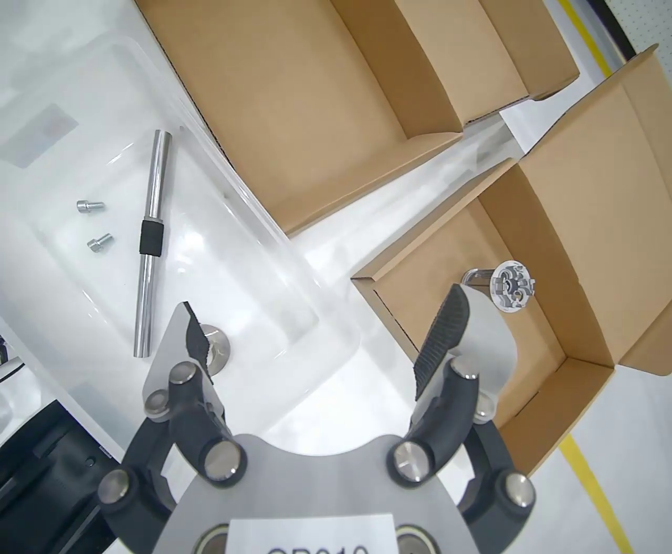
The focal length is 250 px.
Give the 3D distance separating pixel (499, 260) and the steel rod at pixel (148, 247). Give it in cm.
42.2 cm

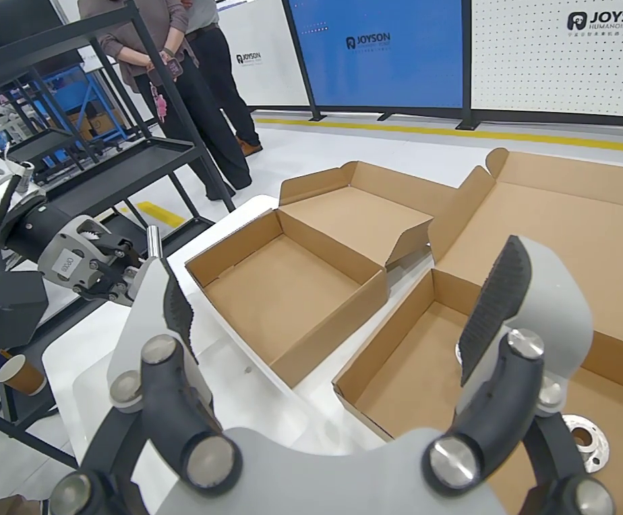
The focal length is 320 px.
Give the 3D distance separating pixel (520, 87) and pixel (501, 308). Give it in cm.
213.6 cm

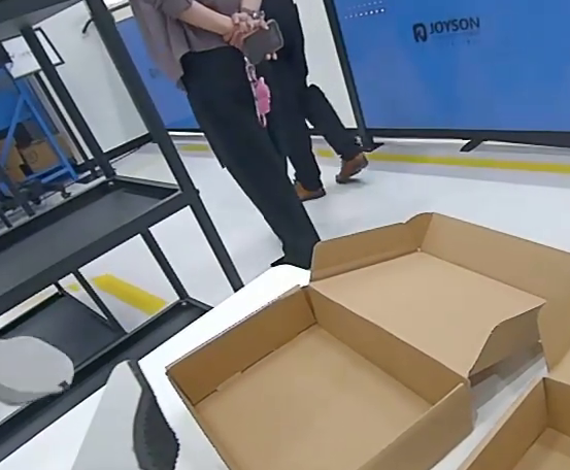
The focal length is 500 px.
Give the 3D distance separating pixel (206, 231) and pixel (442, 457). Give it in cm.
66.3 cm

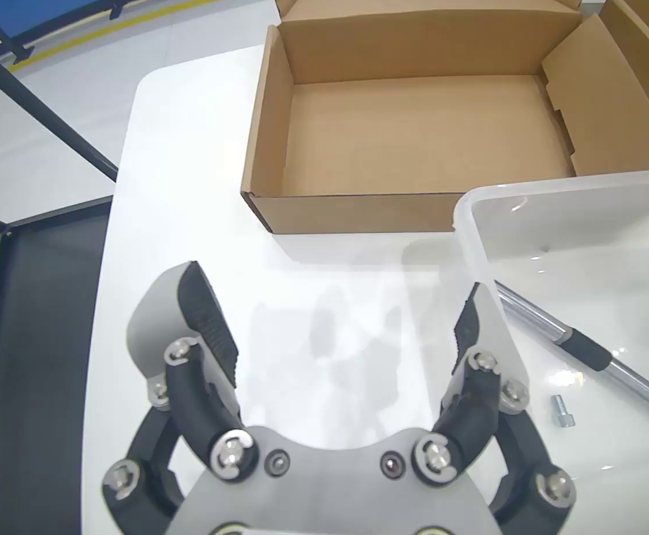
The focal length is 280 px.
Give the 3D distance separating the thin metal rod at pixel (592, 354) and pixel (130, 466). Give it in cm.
27.9 cm

